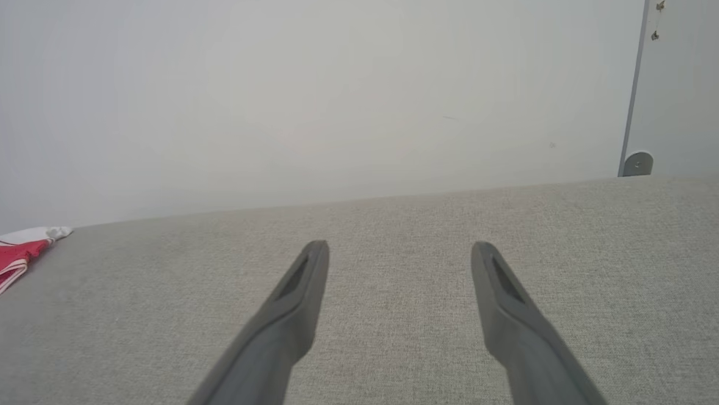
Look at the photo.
Query: What is the depth value of point (634,209)? (Unit: cm)
Result: 27.7
Query: In this image, which is closer: point (208,138) or point (393,243)?
Result: point (393,243)
Query: Between point (543,220) and point (89,62), how much farther out is the latter? (Unit: cm)
Result: 24.5
Query: In terms of distance from the camera, does point (661,308) exceed point (647,56)? True or false?
Result: false
Query: What is the true 3D distance from point (89,62) to point (647,56)? (Unit: cm)
Result: 77.3
